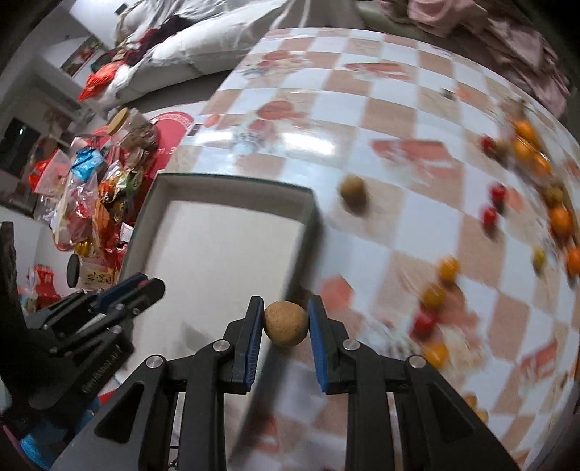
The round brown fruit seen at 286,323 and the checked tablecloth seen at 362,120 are 24.0 centimetres apart.
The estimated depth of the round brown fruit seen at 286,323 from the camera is 10.9 centimetres.
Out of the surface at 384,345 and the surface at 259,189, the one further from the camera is the surface at 259,189.
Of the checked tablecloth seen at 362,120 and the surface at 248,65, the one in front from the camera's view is the checked tablecloth seen at 362,120.
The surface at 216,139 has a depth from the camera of 27.9 centimetres.
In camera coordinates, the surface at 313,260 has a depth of 20.5 centimetres.
